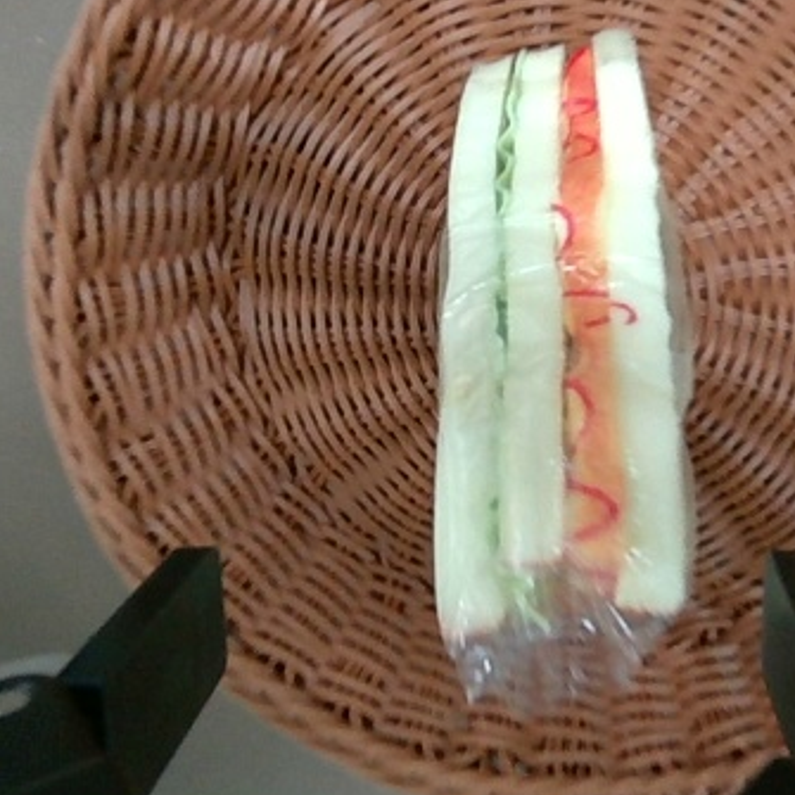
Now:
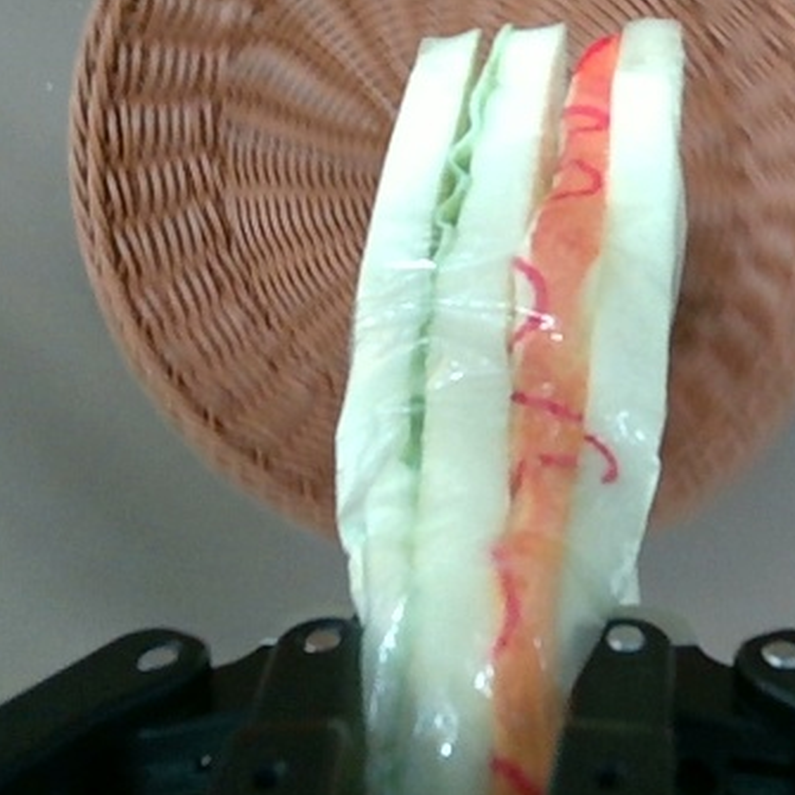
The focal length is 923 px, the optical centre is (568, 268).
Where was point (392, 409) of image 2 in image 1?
moved
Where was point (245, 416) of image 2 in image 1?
[264, 603]
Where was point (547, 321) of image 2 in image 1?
moved
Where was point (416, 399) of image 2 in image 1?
moved
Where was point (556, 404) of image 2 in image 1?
moved
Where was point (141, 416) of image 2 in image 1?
[111, 579]
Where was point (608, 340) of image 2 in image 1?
moved
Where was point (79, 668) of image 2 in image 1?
on the gripper
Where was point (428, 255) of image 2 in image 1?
moved
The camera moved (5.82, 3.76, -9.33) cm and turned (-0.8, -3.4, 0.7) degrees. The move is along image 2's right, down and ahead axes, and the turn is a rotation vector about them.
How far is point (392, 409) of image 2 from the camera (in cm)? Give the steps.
Same point in image 1: it moved, so can't triangulate
Depth by eye ≈ 13.2 cm
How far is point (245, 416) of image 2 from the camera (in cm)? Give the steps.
Same point in image 1: (264, 603)
Lens distortion: small
With the camera's turn undone = (264, 603) rotated by (0.8, 3.4, -0.7) degrees = (329, 586)
Parallax in y = 586 - 416 = 170 px
Pixels from centre = 586 - 268 = 318 px
Depth = (focal length × move down - pixels from centre × move ahead) / parallax = (923 × 3.76 - 318 × (-9.33)) / 170 = (3470.48 - (-2966.94)) / 170 = 6437.42 / 170 = 37.9 cm
